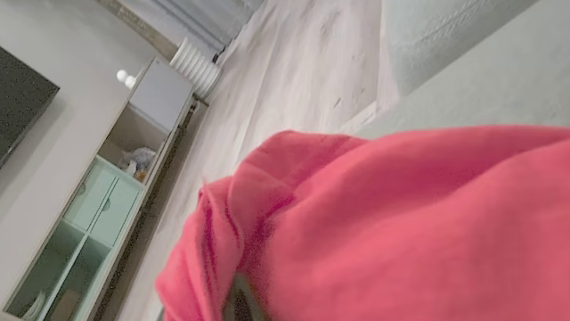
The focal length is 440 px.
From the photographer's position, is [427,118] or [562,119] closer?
[562,119]

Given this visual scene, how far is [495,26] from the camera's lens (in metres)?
0.419

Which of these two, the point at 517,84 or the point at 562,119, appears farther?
the point at 517,84

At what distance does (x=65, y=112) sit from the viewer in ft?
8.785

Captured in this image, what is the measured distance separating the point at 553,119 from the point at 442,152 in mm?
92

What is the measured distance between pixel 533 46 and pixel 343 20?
1652mm

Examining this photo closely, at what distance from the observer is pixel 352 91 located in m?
1.390

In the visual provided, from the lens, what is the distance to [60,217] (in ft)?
6.274

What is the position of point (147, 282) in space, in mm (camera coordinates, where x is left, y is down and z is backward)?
(614, 538, -1868)

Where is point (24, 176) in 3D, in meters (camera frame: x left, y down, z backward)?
(1.443, 0.066, -2.285)

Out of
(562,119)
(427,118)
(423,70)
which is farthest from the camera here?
(423,70)

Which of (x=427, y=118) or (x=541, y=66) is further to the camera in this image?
(x=427, y=118)

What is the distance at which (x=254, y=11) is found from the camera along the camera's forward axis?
383.5cm

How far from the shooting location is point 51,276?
2.002m

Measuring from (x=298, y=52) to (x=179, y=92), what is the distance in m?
1.156

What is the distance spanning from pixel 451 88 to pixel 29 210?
243.2cm

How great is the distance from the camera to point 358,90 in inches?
53.14

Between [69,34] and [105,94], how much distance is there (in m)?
0.502

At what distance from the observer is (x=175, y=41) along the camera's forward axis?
355.4cm

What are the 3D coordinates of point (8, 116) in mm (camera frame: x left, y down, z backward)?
(1525, -268, -2315)

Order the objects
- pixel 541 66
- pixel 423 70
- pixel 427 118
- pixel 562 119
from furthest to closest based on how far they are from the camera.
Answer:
pixel 423 70
pixel 427 118
pixel 541 66
pixel 562 119

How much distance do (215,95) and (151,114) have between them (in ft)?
1.827

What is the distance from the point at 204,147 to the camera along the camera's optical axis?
2512 millimetres
